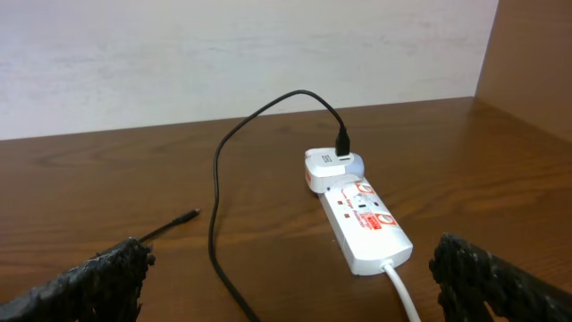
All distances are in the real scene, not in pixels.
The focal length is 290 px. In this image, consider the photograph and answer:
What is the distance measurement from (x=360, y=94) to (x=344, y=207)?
379mm

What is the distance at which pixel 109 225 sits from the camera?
0.352m

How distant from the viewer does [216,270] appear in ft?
0.945

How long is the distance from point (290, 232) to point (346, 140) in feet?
0.413

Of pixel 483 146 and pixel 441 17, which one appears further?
pixel 441 17

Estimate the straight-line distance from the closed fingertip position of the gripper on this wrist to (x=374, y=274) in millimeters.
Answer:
212

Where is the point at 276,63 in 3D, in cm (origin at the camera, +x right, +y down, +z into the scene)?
(-1.3, -18.9, 56.9)

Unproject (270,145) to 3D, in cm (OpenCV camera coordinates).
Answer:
(-2.2, -2.5, 50.9)

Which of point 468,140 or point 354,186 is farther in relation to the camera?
point 468,140

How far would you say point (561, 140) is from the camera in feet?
1.608

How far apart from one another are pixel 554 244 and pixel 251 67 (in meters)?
0.511

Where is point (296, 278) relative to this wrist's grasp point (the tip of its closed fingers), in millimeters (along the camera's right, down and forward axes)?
(13, 79, 182)

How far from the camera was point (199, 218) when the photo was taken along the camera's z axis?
35.5 centimetres

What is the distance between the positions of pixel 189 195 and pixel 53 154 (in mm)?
315

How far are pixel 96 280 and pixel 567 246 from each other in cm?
41.6

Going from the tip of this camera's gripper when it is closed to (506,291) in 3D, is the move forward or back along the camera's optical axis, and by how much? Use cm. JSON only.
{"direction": "back", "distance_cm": 2.8}

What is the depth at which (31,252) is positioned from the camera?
32.1 centimetres

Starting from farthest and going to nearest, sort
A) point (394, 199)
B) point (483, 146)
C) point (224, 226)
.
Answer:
point (483, 146) > point (394, 199) > point (224, 226)

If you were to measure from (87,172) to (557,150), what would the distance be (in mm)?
755

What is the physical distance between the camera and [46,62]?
1.642ft

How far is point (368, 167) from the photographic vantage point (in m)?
0.440

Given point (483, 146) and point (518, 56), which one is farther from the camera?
point (518, 56)

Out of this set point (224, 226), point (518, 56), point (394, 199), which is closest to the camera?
point (224, 226)

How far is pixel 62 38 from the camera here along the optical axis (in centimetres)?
48.6

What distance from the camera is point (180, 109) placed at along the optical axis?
0.582 m

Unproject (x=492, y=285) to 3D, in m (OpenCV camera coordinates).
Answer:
(0.051, 0.031, 0.070)

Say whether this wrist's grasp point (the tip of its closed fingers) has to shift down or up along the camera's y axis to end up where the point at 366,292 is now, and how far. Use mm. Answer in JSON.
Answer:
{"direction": "down", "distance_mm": 85}
